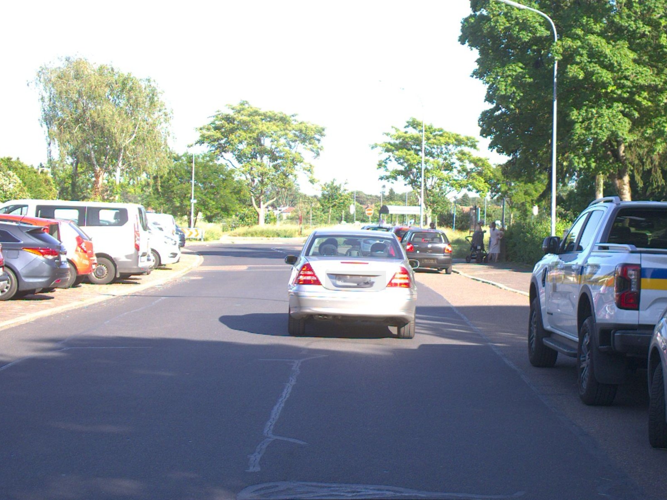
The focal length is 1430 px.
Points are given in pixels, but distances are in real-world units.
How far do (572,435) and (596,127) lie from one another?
39.1 meters

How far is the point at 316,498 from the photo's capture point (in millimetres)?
8228

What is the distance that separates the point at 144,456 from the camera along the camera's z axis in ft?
30.9

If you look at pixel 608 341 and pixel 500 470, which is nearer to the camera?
pixel 500 470

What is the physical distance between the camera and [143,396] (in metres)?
12.6

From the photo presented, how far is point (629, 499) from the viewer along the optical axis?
8496mm

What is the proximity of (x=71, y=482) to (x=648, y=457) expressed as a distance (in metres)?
4.06

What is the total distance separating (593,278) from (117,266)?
894 inches

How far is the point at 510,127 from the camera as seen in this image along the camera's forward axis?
51240mm

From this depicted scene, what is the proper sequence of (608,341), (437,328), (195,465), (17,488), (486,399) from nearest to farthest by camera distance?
(17,488) → (195,465) → (608,341) → (486,399) → (437,328)

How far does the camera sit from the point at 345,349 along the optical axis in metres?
17.5

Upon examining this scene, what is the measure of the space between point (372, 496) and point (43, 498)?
1.90 m

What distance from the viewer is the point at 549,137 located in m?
51.6

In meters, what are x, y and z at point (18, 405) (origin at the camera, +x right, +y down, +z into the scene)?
(-2.64, 1.29, 11.99)

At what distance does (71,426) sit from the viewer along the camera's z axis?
424 inches

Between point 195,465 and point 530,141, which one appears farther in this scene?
point 530,141

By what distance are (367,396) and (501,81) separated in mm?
36951

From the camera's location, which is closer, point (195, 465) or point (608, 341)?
point (195, 465)

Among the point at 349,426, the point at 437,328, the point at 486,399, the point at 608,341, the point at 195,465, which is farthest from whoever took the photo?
the point at 437,328

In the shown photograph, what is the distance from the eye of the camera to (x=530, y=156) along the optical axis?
58505 mm

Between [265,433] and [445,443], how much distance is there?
1.33 meters

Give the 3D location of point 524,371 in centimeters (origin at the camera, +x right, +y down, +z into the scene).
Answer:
(210, 133, 1570)

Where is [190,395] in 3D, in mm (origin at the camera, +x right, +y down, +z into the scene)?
(-1264, 1275, 12650)
